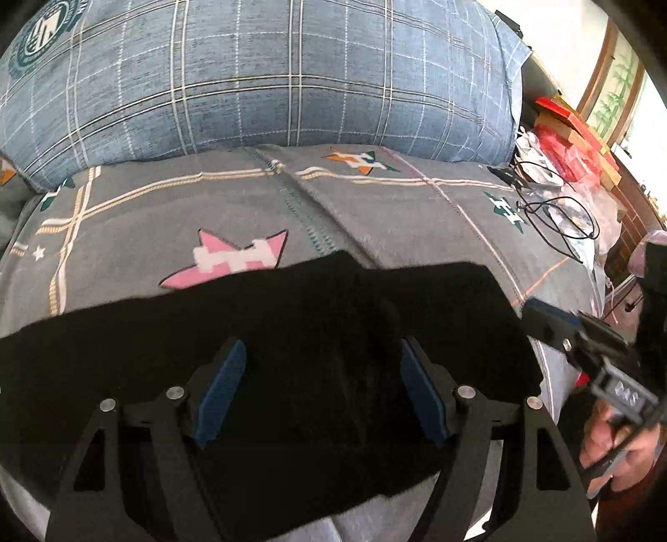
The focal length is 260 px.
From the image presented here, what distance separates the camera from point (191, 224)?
0.192 m

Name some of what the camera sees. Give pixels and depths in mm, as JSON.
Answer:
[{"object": "big blue plaid pillow", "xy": [291, 82], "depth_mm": 278}, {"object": "black pants", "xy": [291, 325], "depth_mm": 131}, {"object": "grey bed cover", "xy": [395, 217], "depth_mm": 248}]

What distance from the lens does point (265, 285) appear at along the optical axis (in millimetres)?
146

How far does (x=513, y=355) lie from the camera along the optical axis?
0.131 meters

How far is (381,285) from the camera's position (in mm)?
152

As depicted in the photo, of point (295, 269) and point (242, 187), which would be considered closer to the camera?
point (295, 269)

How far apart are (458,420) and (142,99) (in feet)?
1.309

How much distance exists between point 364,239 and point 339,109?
0.825 ft

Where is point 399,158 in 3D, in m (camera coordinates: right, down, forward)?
(0.124, -0.184, 0.371)

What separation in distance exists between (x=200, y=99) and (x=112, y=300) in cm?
26.3

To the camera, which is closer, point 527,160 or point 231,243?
point 231,243

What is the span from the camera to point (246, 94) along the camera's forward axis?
0.876 feet

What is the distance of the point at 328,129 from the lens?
0.352 m

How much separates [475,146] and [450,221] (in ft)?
1.250

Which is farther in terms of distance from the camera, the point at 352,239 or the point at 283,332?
the point at 352,239

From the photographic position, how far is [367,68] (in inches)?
11.72

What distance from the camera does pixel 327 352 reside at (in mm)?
125

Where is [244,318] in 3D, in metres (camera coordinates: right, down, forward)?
(-0.041, 0.024, 0.131)
